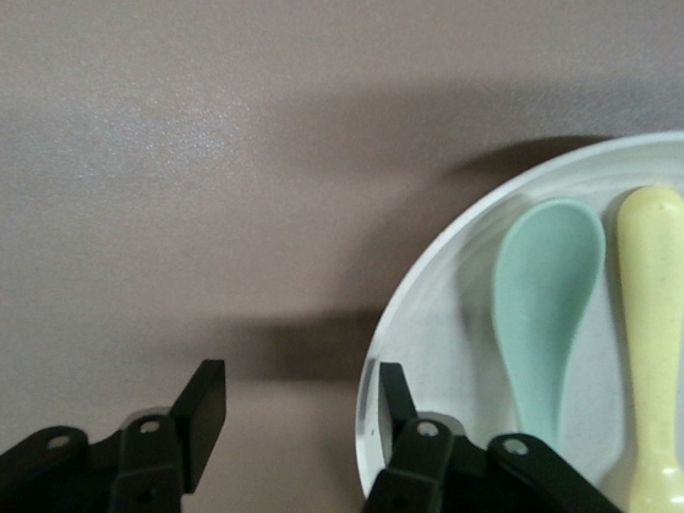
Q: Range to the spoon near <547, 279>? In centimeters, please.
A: 16.3
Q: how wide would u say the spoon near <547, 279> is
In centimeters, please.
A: 3.2
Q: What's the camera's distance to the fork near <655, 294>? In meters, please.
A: 0.167
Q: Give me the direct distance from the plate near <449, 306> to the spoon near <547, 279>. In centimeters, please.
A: 3.5
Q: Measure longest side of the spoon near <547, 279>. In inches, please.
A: 3.0
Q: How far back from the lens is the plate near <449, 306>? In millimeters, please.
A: 175
